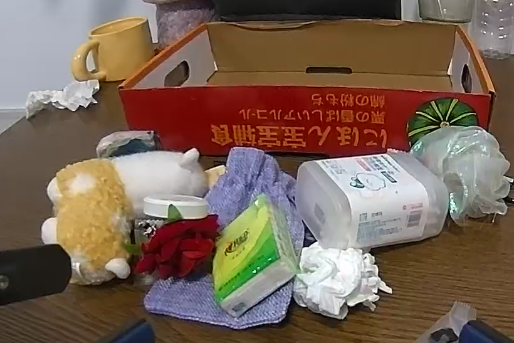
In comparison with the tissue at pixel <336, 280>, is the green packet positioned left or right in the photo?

Left

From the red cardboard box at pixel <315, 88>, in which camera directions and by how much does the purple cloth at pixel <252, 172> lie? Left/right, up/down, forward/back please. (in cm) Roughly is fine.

Left 5 cm, down 7 cm, back 3 cm

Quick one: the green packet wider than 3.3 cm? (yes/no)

Yes

